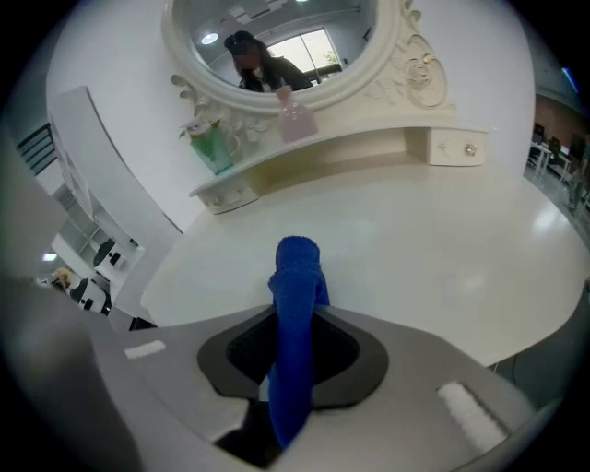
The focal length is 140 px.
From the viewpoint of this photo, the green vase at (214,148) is 25.5cm away.
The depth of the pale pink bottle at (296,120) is 20.9cm.
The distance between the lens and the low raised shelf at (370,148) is 25.7cm.
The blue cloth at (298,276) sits 9.2cm from the camera.
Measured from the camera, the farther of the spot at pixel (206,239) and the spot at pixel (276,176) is the spot at pixel (276,176).
